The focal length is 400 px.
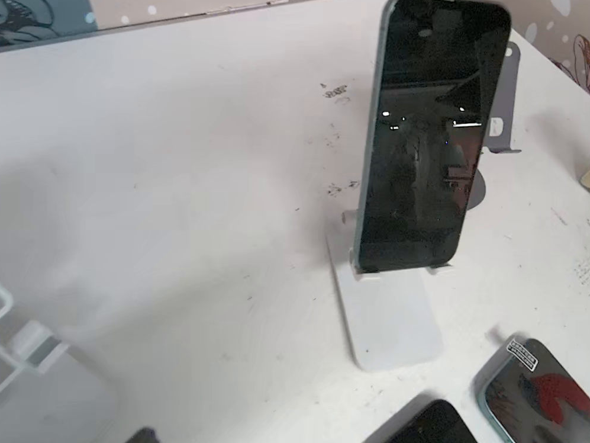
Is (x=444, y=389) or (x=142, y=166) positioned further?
(x=142, y=166)

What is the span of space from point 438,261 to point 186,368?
17.0cm

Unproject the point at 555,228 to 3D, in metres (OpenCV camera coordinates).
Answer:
(0.250, 0.007, 0.355)

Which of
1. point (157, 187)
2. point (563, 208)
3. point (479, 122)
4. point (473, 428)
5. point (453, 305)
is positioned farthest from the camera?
point (563, 208)

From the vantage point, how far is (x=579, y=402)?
0.260 m

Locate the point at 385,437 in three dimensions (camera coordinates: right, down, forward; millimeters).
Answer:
(57, 126, 245)

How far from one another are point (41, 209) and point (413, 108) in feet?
0.841

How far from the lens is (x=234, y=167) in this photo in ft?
1.111

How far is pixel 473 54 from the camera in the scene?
193 millimetres

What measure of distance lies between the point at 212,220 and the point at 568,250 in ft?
1.042

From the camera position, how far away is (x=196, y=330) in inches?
10.37

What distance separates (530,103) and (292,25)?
0.298m

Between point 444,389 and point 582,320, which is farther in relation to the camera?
point 582,320

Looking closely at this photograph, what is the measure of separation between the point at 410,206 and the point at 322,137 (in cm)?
16.5

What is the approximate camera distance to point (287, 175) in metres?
0.342

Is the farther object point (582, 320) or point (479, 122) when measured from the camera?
point (582, 320)

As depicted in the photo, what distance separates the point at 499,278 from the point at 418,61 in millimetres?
206

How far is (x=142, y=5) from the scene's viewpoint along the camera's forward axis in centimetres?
43.8

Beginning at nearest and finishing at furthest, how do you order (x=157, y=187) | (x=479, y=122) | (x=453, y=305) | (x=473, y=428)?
(x=479, y=122)
(x=473, y=428)
(x=453, y=305)
(x=157, y=187)

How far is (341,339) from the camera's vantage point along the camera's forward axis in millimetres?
273

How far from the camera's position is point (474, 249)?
12.96 inches

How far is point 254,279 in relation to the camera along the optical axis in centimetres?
28.8

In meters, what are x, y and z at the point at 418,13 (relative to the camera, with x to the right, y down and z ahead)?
(0.058, -0.091, 0.180)
